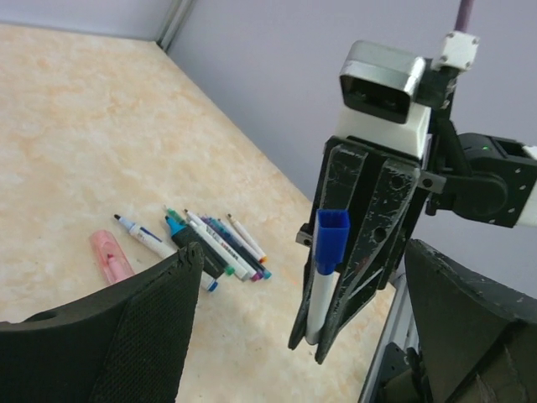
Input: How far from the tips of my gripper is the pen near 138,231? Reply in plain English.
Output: Close to 31.6 cm.
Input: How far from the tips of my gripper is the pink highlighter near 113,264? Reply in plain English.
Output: Close to 29.1 cm.
